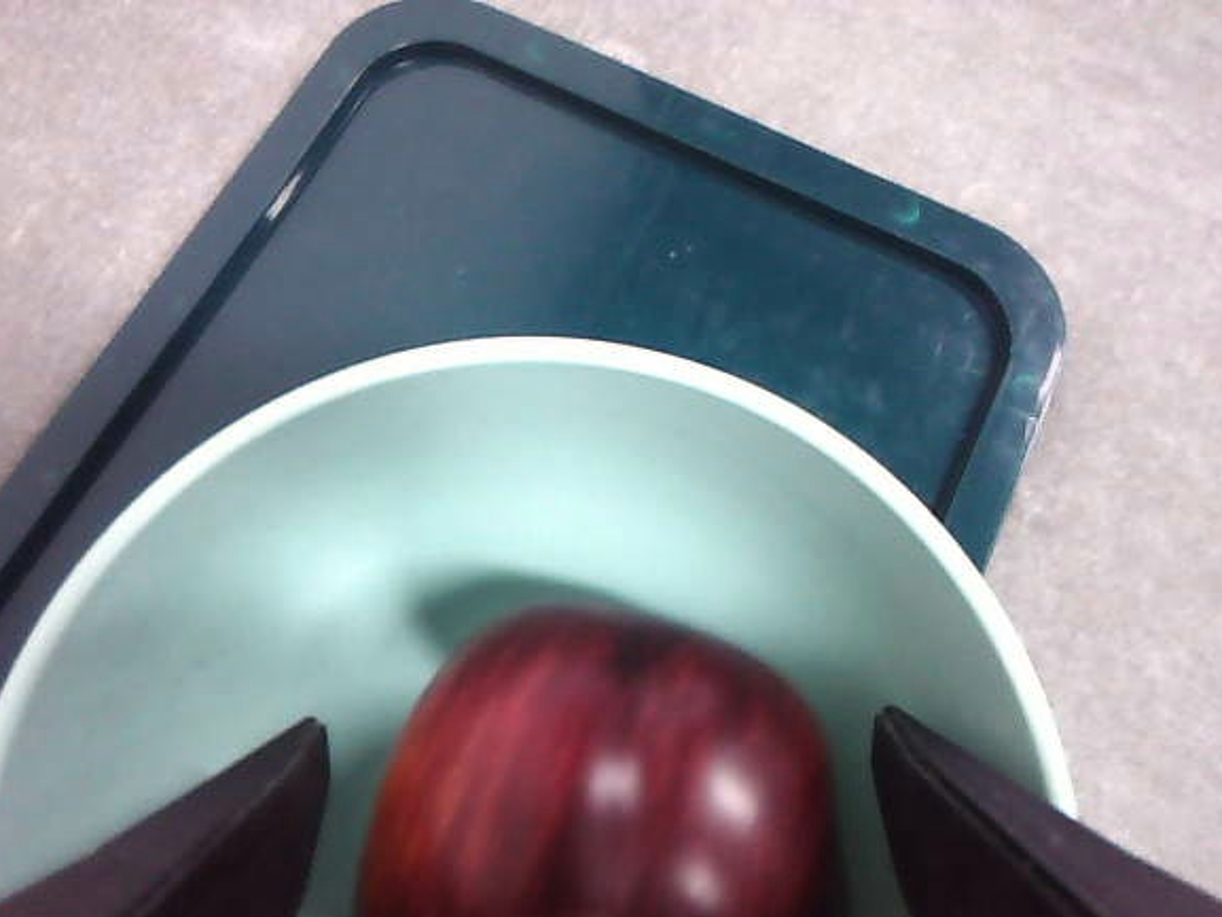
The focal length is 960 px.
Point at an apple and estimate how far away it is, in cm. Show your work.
Pixel: (600, 837)
Endpoints: (375, 812), (831, 812)
Size in the image = 831 - 375 = 456 px
Physical size ≈ 5.4 cm
Distance from the camera = focal length * physical size / size in the image = 960 * 5.4 / 456 = 11.4 cm
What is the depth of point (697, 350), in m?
0.190
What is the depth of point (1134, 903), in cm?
7.7
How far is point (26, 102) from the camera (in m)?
0.204
